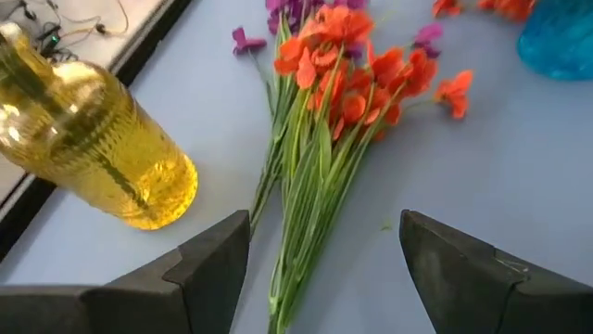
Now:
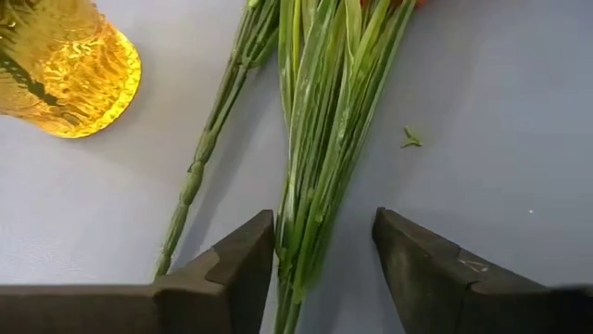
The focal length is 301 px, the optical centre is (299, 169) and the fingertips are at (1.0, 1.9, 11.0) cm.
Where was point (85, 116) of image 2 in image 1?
[161, 214]
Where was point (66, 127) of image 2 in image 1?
[146, 222]
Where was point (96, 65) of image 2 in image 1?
[172, 180]
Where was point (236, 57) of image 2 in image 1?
[267, 173]
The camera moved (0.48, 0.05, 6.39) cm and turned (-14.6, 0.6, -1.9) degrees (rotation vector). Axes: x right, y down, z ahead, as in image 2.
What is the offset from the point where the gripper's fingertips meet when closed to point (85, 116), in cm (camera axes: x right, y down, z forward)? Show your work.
Same point in image 1: (161, 214)
Lens distortion: small
Corrected for the turn = (161, 214) rotated by (14.6, -0.6, 1.9) degrees = (158, 132)
Parallax in x = 158 − 85 = 73 px
Pixels from centre = 158 − 299 = -141 px
Depth = (focal length × move right − pixels from centre × move ahead) ÷ parallax = (301 × 0.48 − (-141) × 6.39) ÷ 73 = (144.48 − (-900.99)) ÷ 73 = 1045.47 ÷ 73 = 14.3 cm
Right of the camera = (x − centre x) × depth ÷ focal length = (85 − 299) × 14.3 ÷ 301 = -10.2 cm
Down from the camera = (y − centre y) × depth ÷ focal length = (116 − 169) × 14.3 ÷ 301 = -2.5 cm
From the fingertips = (right, down, depth) − fingertips = (-10.2, -2.5, 14.3) − (1.0, 1.9, 11.0) = (-11.2, -4.4, 3.3) cm
Between the fingers? no
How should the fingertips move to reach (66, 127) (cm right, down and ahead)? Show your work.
Same point in image 1: (146, 222)
Lens distortion: small
Corrected for the turn = (146, 222) rotated by (14.6, -0.6, 1.9) degrees = (143, 140)
Parallax in x = 143 − 66 = 77 px
Pixels from centre = 143 − 299 = -156 px
Depth = (focal length × move right − pixels from centre × move ahead) ÷ parallax = (301 × 0.48 − (-156) × 6.39) ÷ 77 = (144.48 − (-996.84)) ÷ 77 = 1141.32 ÷ 77 = 14.8 cm
Right of the camera = (x − centre x) × depth ÷ focal length = (66 − 299) × 14.8 ÷ 301 = -11.5 cm
Down from the camera = (y − centre y) × depth ÷ focal length = (127 − 169) × 14.8 ÷ 301 = -2.1 cm
From the fingertips = (right, down, depth) − fingertips = (-11.5, -2.1, 14.8) − (1.0, 1.9, 11.0) = (-12.5, -4.0, 3.8) cm
Between the fingers? no
